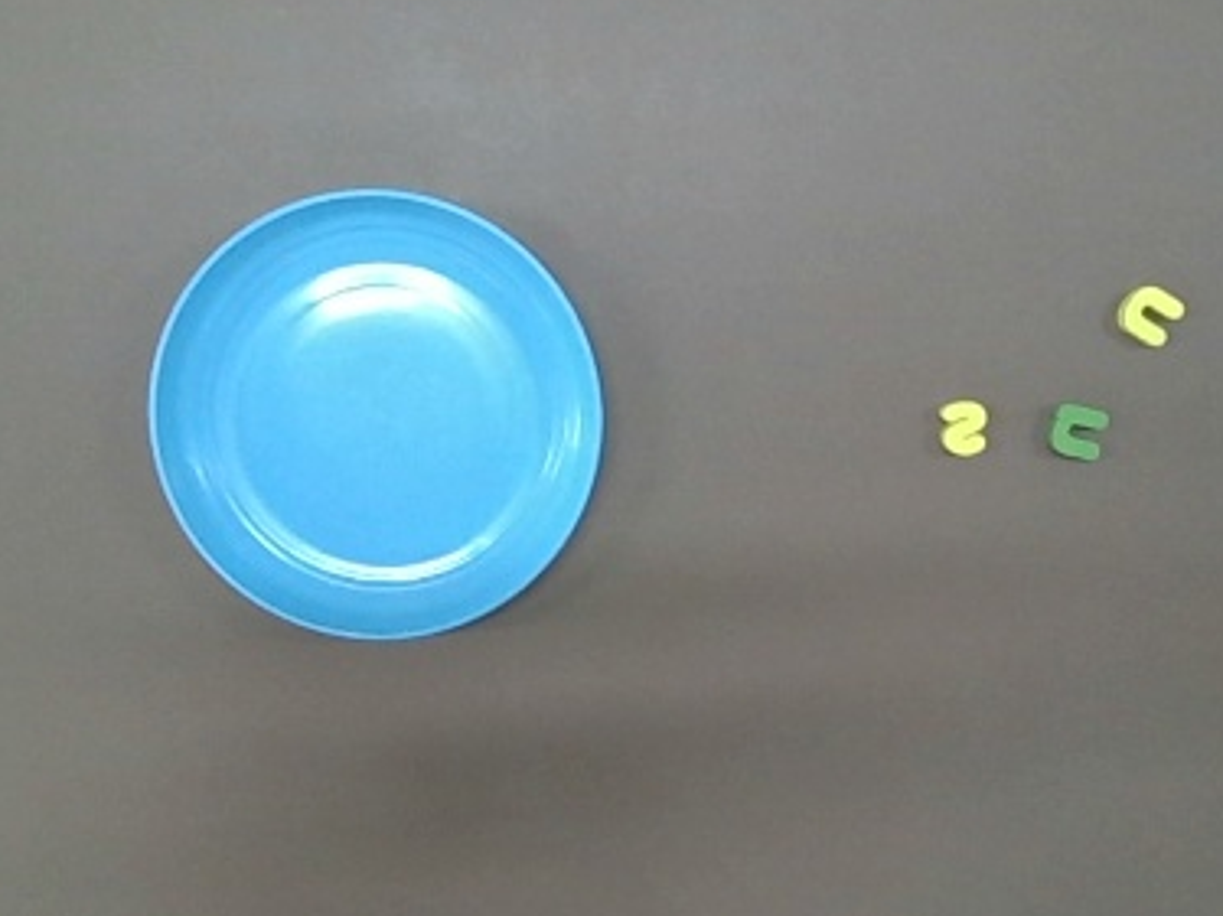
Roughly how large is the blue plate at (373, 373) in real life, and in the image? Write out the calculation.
Actual span ≈ 19.7 cm
Edge pixels: (151, 413), (601, 413)
Apparent span = 601 − 151 = 450 px
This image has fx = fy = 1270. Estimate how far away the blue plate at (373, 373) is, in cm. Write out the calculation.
Distance from the camera = focal length × actual span / apparent span = 1270 × 19.7 / 450 = 55.6 cm
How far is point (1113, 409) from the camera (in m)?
0.581
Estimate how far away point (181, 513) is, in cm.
55.7
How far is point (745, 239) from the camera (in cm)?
56.7
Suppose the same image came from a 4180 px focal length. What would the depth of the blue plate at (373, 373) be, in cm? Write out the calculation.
Distance from the camera = focal length × actual span / apparent span = 4180 × 19.7 / 450 = 183.0 cm
